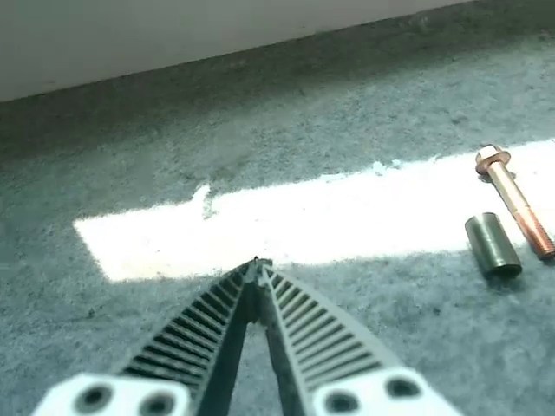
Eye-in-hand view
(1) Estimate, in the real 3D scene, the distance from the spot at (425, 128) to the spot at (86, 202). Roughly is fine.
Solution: 26 centimetres
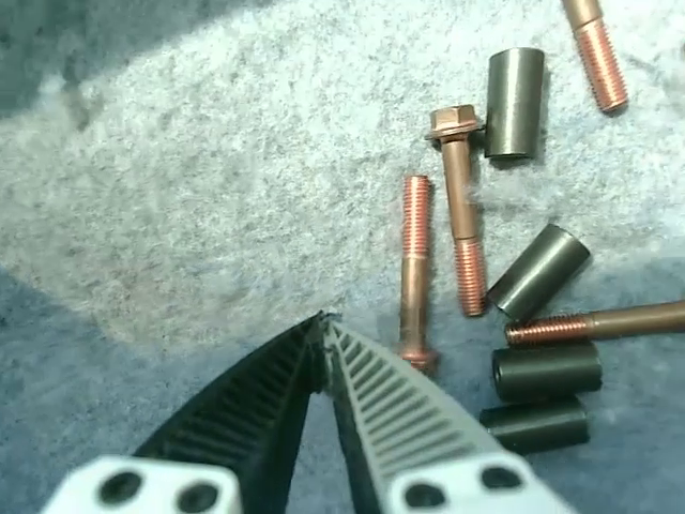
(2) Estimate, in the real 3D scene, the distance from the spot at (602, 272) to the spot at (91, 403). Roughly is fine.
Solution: 21 centimetres
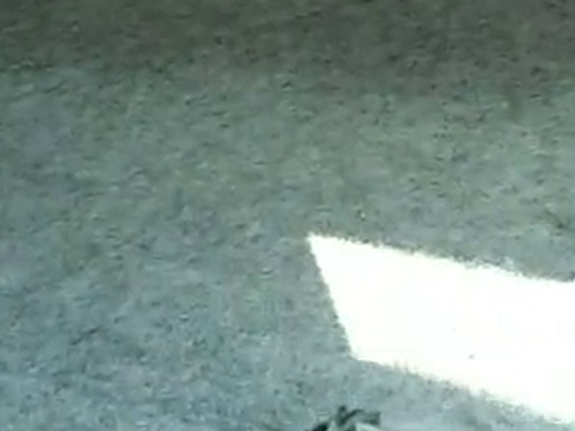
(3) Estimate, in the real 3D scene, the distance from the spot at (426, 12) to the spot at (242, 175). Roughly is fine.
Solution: 14 centimetres
